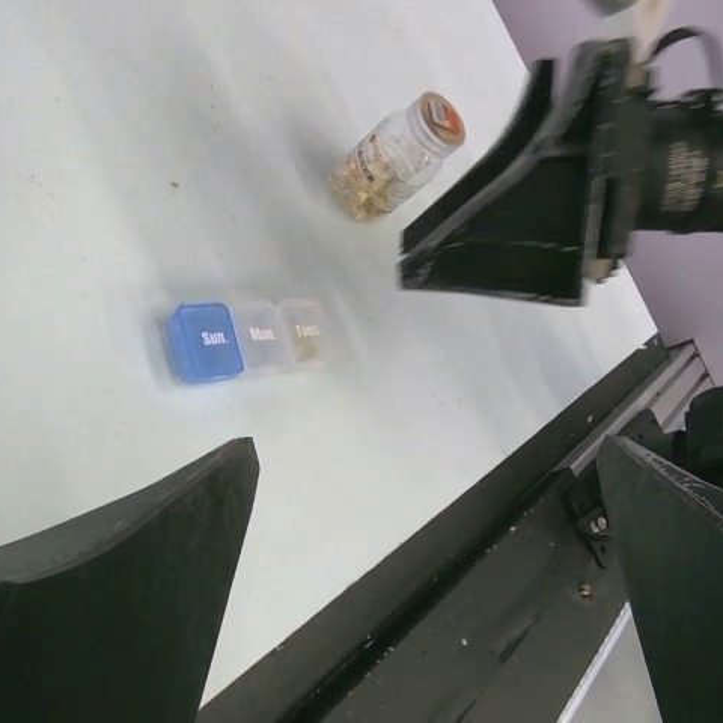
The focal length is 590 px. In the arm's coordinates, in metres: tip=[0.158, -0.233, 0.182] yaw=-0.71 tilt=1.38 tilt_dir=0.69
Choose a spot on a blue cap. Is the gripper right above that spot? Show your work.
Blue cap: at (205, 347)
Going straight down, the gripper lands at: (175, 529)
Gap right in the image ≈ -0.007 m (measured parallel to the ground, though from here the point appears right of the landing spot)
Gap up in the image ≈ 0.085 m
Image right, in the arm's axes = (cos(yaw), sin(yaw)) = (cos(-0.71), sin(-0.71)) = (0.758, -0.652)
Image up, in the arm's axes = (-sin(yaw), cos(yaw)) = (0.652, 0.758)
Move = gap right · image right + gap up · image up = -0.007 · (0.758, -0.652) + 0.085 · (0.652, 0.758) = (0.050, 0.069) m
Goal = tip + move = (0.158, -0.233) + (0.050, 0.069) = (0.208, -0.164) m
Length of the move = √(0.050² + 0.069²) = 0.085 m
Lined up (within 0.02 m)? 0.085 ≥ 0.02, so no
